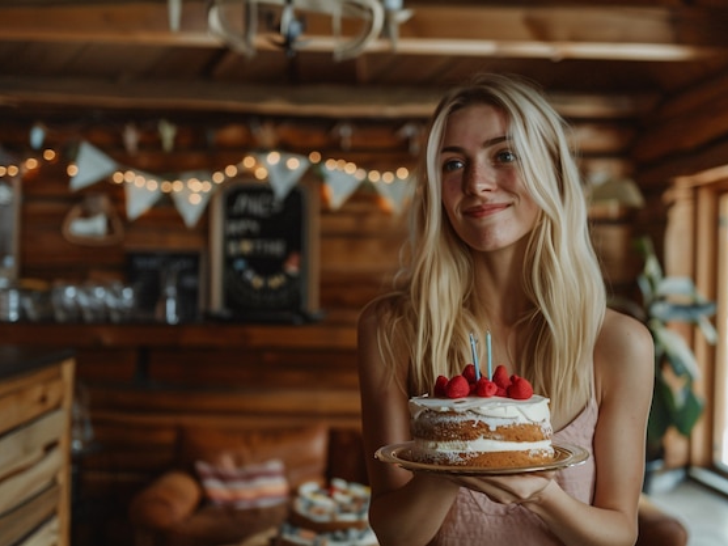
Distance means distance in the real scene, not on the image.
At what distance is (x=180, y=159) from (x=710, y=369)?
11.4ft

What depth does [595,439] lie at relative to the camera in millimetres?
1511

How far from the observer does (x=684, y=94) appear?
4733 millimetres

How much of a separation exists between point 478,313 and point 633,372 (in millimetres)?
293

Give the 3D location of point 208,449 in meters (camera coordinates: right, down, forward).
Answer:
(-0.86, 0.98, 4.72)

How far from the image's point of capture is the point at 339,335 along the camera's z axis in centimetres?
502

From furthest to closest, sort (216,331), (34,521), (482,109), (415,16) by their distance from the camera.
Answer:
(216,331), (415,16), (34,521), (482,109)

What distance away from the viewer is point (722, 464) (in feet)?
16.7

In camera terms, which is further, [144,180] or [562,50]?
[144,180]

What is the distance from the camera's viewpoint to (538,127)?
146 centimetres

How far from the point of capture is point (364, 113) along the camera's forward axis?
5.08 m

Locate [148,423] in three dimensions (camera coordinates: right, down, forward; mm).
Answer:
(-1274, 891, 5051)

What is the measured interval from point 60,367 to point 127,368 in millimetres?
1766

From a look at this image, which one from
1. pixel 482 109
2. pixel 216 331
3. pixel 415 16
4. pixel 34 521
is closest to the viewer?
pixel 482 109

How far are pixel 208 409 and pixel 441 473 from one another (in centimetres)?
404

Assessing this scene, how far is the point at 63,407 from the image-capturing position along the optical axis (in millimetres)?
3406

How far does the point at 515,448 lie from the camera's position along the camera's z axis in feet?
4.54

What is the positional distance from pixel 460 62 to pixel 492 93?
3902mm

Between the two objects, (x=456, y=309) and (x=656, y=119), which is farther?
(x=656, y=119)

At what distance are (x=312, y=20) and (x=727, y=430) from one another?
3.38 m

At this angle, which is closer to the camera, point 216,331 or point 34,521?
point 34,521

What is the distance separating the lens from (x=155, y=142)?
529cm

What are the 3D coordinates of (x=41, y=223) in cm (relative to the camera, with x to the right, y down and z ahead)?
(-200, -31, 530)
